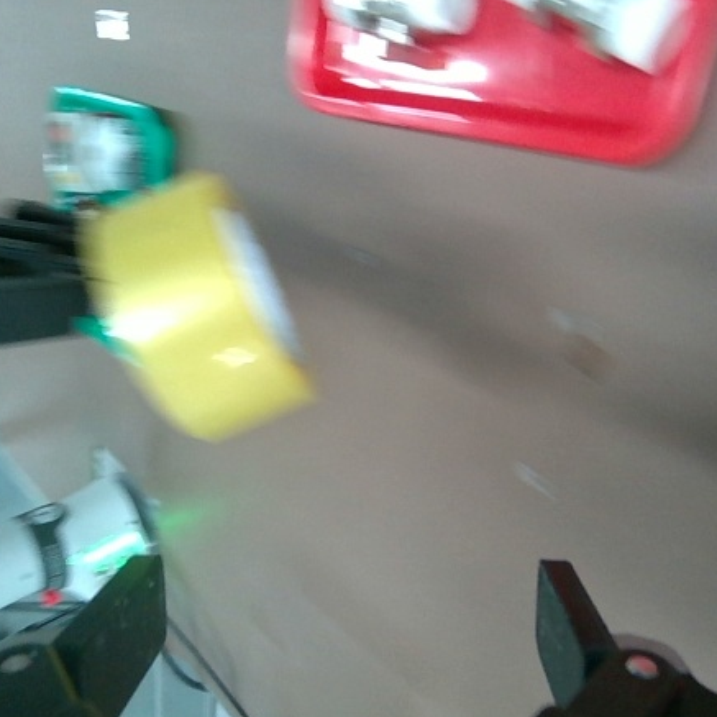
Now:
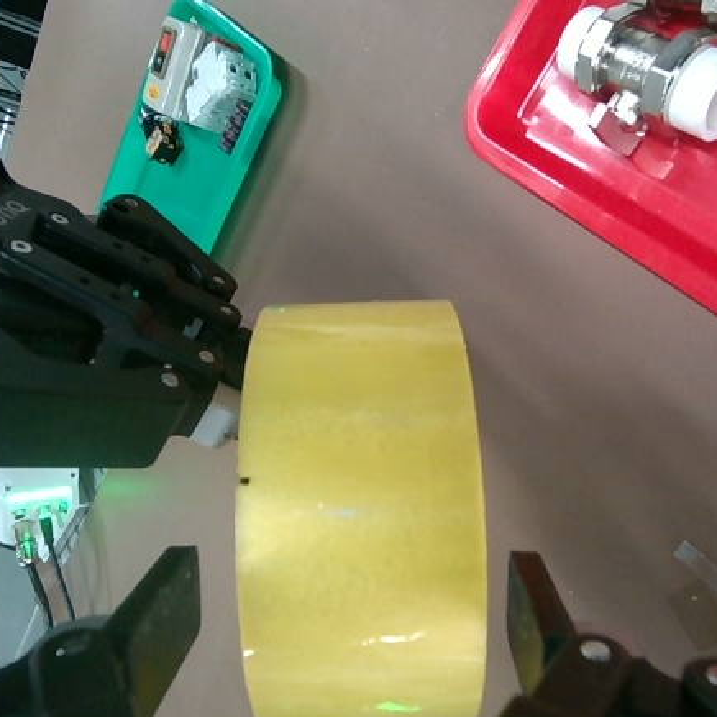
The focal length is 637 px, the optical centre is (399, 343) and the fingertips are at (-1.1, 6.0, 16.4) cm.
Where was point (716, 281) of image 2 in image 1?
[491, 122]
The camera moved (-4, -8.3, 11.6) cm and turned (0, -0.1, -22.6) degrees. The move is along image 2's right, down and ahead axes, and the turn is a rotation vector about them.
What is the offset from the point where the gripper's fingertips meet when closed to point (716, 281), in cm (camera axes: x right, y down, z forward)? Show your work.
Same point in image 1: (491, 122)
Lens distortion: small
Without the rotation = (491, 122) rotated by (0, 0.1, 22.6) degrees = (570, 174)
Disparity in x = 570 - 716 = -146 px
Pixels from centre = 570 - 399 = 171 px
Depth = (focal length * move right - pixels from centre * move ahead) / disparity = (637 * (-4) - 171 * 11.6) / (-146) = (-2548 - 1983.6) / (-146) = -4531.6 / (-146) = 31.0 cm
Right of the camera = (x - centre x) * depth / focal length = (716 - 399) * 31.0 / 637 = 15.4 cm
Down from the camera = (y - centre y) * depth / focal length = (281 - 343) * 31.0 / 637 = -3.0 cm
From the fingertips = (right, down, depth) - fingertips = (15.4, -3.0, 31.0) - (-1.1, 6.0, 16.4) = (16.5, -9.0, 14.6) cm
Between the fingers? no
